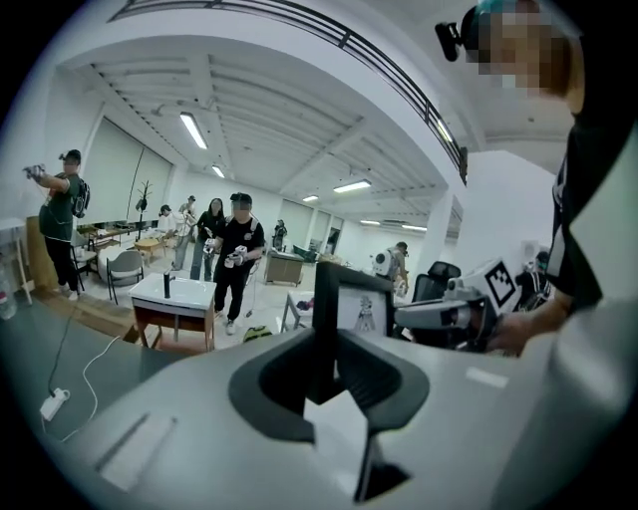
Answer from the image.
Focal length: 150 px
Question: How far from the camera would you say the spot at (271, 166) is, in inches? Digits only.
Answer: 143.0

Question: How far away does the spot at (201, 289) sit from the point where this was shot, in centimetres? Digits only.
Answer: 101.2

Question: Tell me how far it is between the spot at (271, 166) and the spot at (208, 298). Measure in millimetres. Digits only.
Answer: 3849

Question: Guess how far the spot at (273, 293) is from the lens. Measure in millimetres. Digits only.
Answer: 3026

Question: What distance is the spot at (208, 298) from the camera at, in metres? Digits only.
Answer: 0.938

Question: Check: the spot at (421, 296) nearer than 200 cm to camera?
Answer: Yes

